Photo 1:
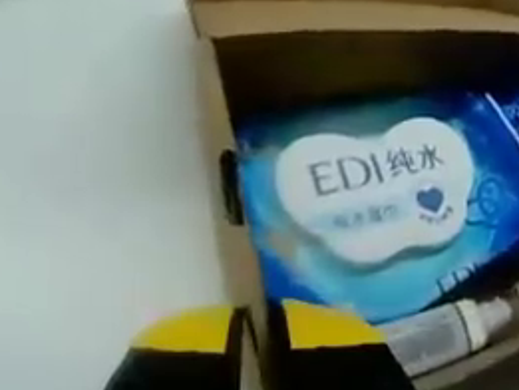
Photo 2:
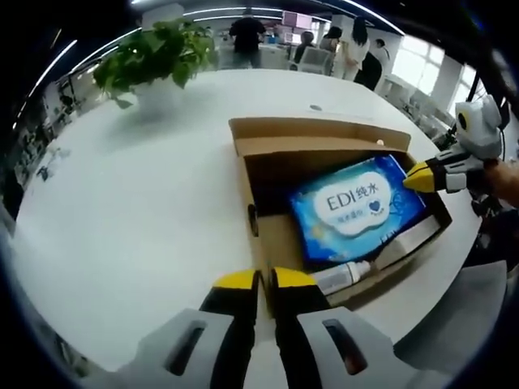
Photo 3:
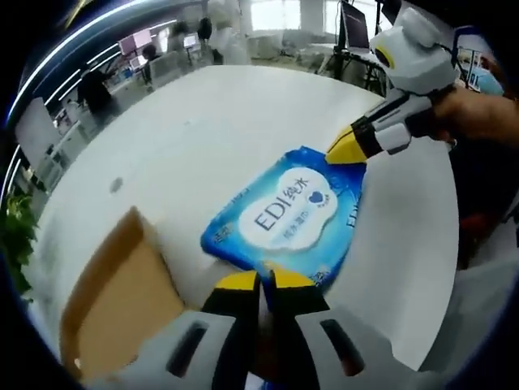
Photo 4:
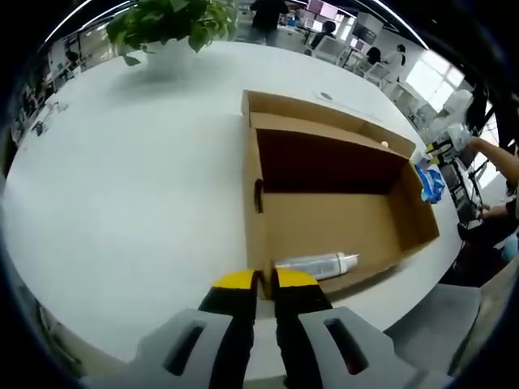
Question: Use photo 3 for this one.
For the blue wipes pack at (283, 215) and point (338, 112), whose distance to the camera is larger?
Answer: point (338, 112)

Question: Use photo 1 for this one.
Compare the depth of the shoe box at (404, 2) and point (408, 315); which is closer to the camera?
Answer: point (408, 315)

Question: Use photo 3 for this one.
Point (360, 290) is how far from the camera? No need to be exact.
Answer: 140 millimeters

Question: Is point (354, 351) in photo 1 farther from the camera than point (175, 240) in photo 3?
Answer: no

